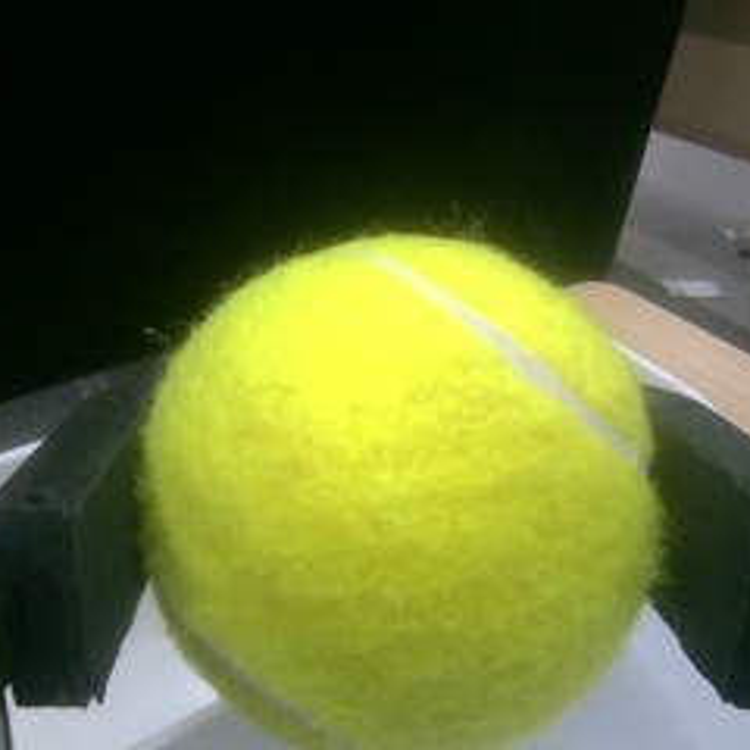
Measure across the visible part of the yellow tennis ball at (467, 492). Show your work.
Physical size ≈ 6.1 cm
Opposite edges: (142, 492), (654, 492)
Size in the image = 654 - 142 = 512 px
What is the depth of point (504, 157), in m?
1.19
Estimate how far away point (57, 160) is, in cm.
79.9
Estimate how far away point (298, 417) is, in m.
0.07
